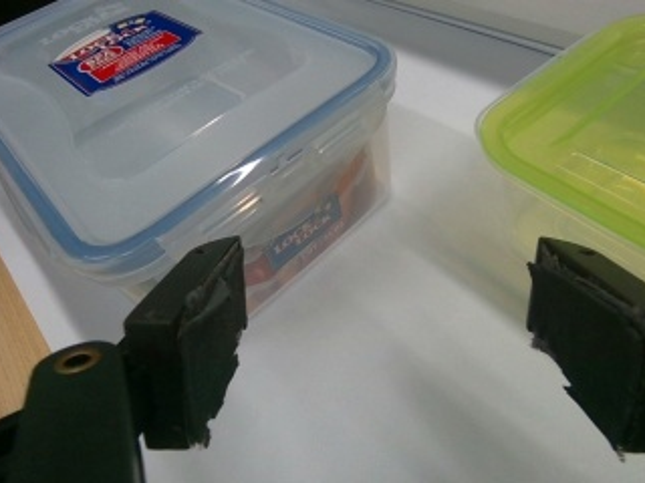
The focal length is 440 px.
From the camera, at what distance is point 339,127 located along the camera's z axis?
5.50 inches

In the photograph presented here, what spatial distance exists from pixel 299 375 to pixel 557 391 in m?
0.09

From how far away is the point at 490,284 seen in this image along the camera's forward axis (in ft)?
0.54

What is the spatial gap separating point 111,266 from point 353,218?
10.0cm

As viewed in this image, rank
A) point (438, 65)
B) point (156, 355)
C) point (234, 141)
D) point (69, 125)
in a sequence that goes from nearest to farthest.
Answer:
1. point (156, 355)
2. point (234, 141)
3. point (69, 125)
4. point (438, 65)

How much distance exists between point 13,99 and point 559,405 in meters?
0.23

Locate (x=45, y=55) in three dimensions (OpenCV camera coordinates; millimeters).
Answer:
(-118, -80, 193)

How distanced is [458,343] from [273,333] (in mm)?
70

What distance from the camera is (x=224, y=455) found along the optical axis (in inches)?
5.77

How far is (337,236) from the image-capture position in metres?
0.19

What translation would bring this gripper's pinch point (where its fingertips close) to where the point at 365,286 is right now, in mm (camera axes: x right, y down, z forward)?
(2, 10, 63)

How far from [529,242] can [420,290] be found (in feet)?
0.16

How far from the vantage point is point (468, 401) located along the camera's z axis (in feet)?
0.46

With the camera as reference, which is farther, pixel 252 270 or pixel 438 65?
pixel 438 65

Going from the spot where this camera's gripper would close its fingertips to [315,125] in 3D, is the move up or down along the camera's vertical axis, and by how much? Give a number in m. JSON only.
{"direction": "up", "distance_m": 0.044}

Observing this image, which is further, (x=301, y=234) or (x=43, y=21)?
(x=43, y=21)

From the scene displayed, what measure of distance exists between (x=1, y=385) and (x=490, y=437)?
195 millimetres

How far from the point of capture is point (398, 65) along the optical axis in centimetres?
26.6

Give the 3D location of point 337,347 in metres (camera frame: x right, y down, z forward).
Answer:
(0.006, 0.039, 0.162)

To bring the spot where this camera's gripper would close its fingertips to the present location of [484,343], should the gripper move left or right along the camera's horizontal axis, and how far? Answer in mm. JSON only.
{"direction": "right", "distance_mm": 41}

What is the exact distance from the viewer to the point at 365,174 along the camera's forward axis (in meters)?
0.18

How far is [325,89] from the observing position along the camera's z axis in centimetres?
14.6

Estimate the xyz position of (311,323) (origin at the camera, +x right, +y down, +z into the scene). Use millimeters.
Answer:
(-4, 32, 170)

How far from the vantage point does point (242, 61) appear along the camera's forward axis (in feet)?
0.53

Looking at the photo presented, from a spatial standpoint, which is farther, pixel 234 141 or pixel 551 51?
pixel 551 51

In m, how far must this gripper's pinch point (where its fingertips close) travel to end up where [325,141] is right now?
0.05

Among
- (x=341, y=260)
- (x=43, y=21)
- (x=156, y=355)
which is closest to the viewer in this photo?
(x=156, y=355)
